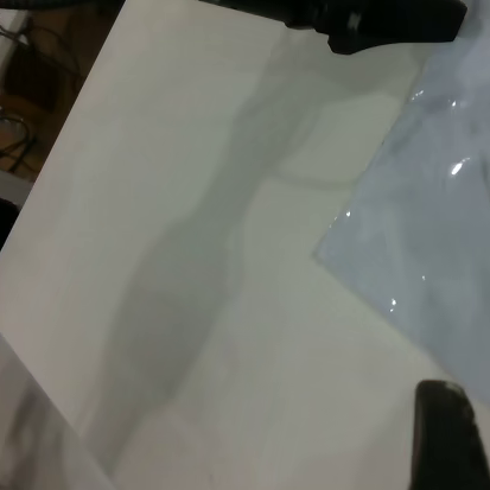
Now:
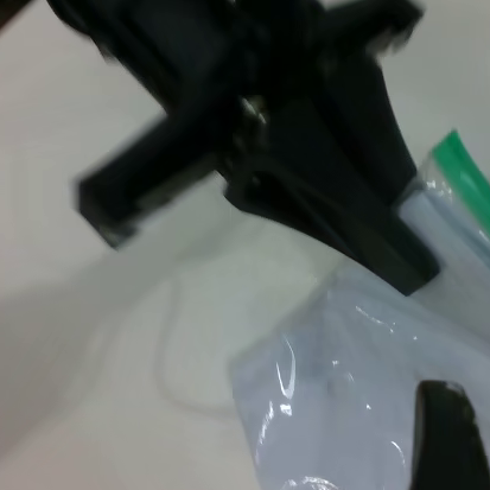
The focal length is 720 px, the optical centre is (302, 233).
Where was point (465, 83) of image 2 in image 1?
out of view
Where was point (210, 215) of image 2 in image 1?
[345, 135]
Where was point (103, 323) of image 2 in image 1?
[275, 260]
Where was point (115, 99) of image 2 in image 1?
[229, 55]
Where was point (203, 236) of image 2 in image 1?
[343, 156]
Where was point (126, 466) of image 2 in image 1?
[330, 379]
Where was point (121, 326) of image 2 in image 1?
[291, 259]
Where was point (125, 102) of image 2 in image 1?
[239, 56]
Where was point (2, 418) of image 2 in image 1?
[212, 364]
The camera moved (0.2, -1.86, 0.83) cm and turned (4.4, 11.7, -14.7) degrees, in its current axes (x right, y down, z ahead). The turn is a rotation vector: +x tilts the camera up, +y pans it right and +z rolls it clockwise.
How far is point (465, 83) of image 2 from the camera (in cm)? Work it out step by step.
Same point in image 1: out of view, so can't triangulate
Estimated depth ≈ 39.8 cm
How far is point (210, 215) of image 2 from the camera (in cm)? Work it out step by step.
Same point in image 1: (345, 135)
Lens distortion: small
Corrected for the turn = (345, 135) rotated by (-4.4, -11.7, 14.7) degrees = (215, 185)
Parallax in y = 185 - 215 = -30 px
Pixels from centre = 185 - 233 = -48 px
Depth = (focal length * move down - pixels from centre * move ahead) / parallax = (720 * (-1.86) - (-48) * 0.83) / (-30) = (-1339.2 - (-39.84)) / (-30) = -1299.36 / (-30) = 43.3 cm
